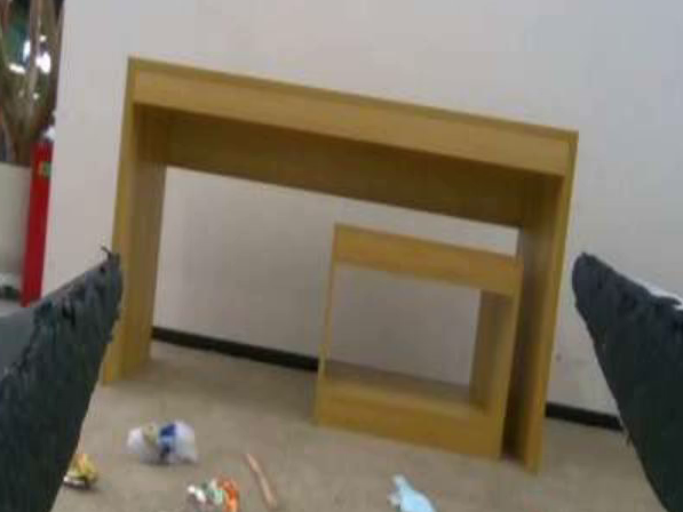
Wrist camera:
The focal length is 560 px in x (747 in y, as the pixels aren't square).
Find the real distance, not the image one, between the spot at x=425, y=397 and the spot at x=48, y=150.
1.73m
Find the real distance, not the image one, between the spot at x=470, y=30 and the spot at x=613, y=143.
0.64m
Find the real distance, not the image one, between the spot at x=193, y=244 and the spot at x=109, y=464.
1.11m
